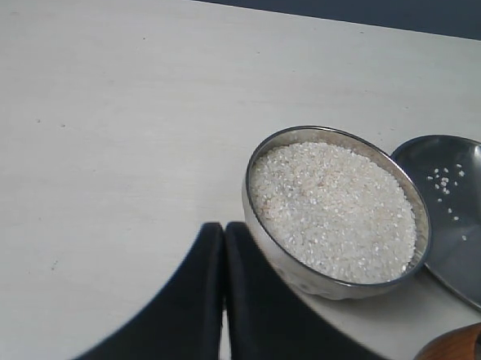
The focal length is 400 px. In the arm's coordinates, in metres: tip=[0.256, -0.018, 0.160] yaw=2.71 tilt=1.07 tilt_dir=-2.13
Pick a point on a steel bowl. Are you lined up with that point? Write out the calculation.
Steel bowl: at (286, 260)
Going straight down, the gripper lands: below the image
Error right in the image ≈ 0.066 m
Error up in the image ≈ 0.051 m
Image right, in the arm's axes = (cos(yaw), sin(yaw)) = (cos(2.71), sin(2.71)) = (-0.908, 0.418)
Image up, in the arm's axes = (-sin(yaw), cos(yaw)) = (-0.418, -0.908)
Move = error right × image right + error up × image up = 0.066 × (-0.908, 0.418) + 0.051 × (-0.418, -0.908) = (-0.081, -0.019) m
Goal = tip + move = (0.256, -0.018) + (-0.081, -0.019) = (0.175, -0.037) m
Length of the move = √((-0.081)² + (-0.019)²) = 0.083 m
Lined up (within 0.02 m)? 0.083 ≥ 0.02, so no
